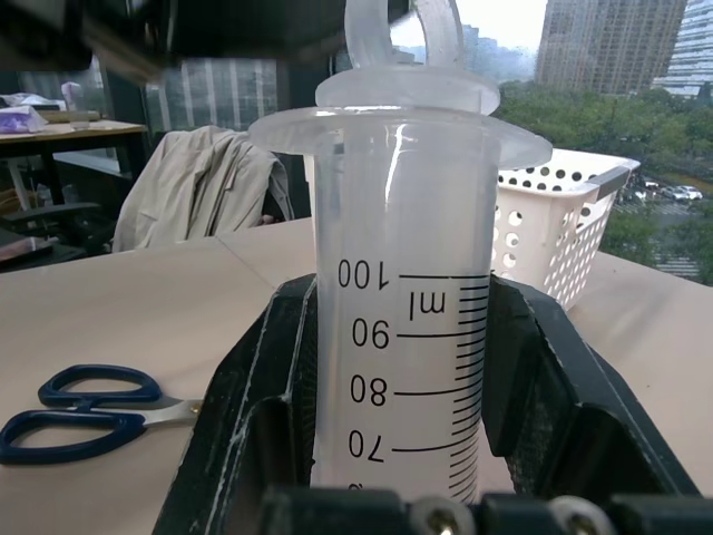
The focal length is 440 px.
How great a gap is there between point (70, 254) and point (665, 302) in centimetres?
96.0

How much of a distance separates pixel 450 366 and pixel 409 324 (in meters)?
0.011

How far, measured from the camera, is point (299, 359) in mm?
66

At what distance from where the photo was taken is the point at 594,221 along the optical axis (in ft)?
1.107

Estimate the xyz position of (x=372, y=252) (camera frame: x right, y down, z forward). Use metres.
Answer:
(0.004, -0.002, 0.074)

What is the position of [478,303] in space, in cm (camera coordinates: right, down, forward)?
(2.2, 0.7, 7.7)

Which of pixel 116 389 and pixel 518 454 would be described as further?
pixel 116 389

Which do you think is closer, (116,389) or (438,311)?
(438,311)

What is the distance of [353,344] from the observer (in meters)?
0.076

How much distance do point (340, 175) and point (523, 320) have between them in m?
0.039

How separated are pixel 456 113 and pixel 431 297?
0.030 metres

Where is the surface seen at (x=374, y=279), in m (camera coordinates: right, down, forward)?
(0.004, 0.002, 0.074)

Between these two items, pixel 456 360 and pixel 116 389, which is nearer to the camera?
pixel 456 360

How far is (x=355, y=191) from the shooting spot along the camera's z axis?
75mm

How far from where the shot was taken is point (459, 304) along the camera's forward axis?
0.075 meters

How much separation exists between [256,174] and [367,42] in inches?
33.49

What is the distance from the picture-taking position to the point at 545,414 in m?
0.063

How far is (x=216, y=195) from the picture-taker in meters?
0.919

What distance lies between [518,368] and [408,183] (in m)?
0.034

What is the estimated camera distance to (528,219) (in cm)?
26.9

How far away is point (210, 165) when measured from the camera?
95.2 cm
